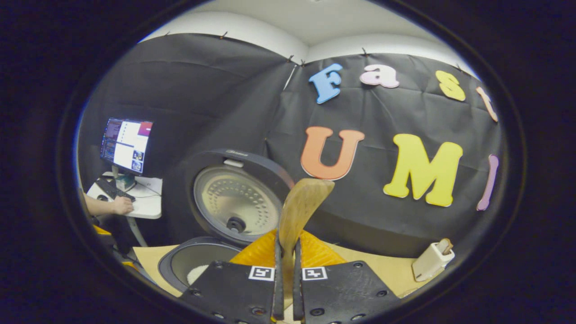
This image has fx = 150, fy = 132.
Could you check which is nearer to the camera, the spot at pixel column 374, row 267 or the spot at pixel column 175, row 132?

The spot at pixel column 374, row 267.

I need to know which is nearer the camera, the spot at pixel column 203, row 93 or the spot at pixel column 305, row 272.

The spot at pixel column 305, row 272.

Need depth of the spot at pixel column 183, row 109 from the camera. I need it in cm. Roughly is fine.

79 cm.

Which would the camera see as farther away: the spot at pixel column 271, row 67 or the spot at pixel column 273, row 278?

The spot at pixel column 271, row 67.

